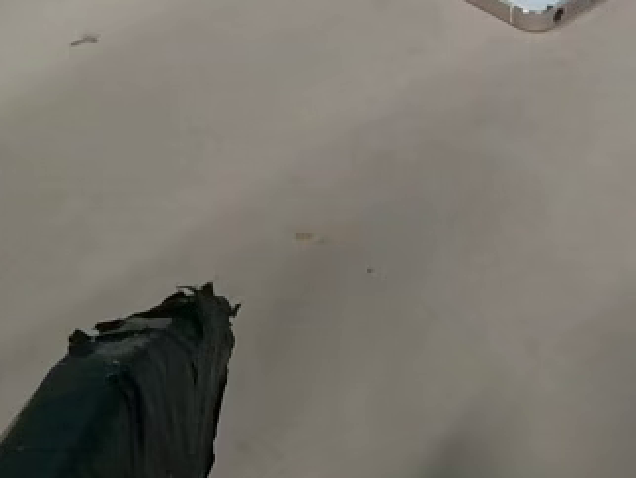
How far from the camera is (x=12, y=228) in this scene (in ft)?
0.645

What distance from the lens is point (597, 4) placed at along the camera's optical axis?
0.228 metres

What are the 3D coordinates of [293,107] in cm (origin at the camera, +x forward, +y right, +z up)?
(21.3, -0.6, 3.5)

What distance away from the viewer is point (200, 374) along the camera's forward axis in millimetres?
92

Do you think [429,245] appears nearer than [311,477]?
No

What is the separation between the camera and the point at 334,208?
18.5 cm

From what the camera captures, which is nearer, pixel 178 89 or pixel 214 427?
pixel 214 427

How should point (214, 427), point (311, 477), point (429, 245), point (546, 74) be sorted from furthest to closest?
point (546, 74)
point (429, 245)
point (311, 477)
point (214, 427)

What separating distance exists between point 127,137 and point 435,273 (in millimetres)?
96

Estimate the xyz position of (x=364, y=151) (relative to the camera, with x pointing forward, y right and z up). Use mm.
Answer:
(197, 12, 22)

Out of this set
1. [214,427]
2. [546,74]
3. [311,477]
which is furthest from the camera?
[546,74]

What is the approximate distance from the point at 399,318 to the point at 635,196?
63 mm

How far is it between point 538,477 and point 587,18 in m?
0.147

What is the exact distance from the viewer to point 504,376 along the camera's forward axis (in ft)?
0.478

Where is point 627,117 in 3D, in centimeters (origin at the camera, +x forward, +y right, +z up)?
(19.2, 7.9, 3.1)

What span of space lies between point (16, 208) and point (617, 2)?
177 millimetres

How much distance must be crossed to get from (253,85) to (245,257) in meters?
0.064

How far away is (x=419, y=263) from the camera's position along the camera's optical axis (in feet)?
0.553

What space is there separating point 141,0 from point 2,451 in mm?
223

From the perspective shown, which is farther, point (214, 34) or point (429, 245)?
point (214, 34)

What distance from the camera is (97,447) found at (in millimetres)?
67

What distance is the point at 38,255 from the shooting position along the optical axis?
0.188 m

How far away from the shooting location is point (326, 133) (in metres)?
0.204
